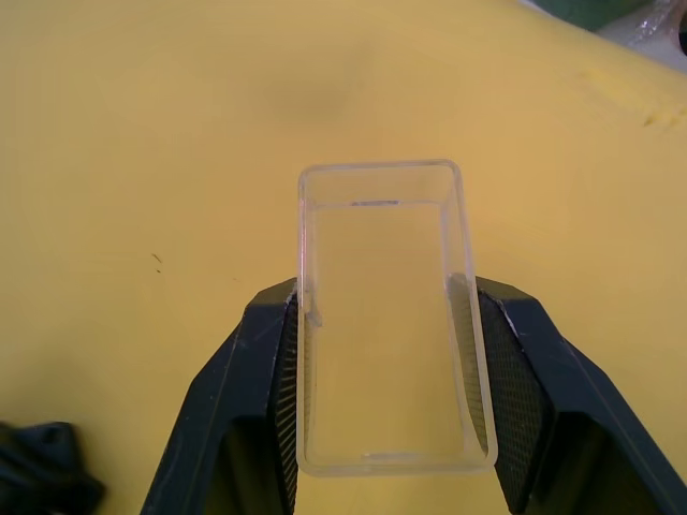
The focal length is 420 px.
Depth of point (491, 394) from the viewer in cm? 7.7
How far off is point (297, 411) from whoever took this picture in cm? 7.5
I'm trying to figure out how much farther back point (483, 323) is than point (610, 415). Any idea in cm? 2.4
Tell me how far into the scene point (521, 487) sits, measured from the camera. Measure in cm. 6.5
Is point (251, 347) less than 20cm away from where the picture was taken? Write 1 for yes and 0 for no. 1
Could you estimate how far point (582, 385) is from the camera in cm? 6.1
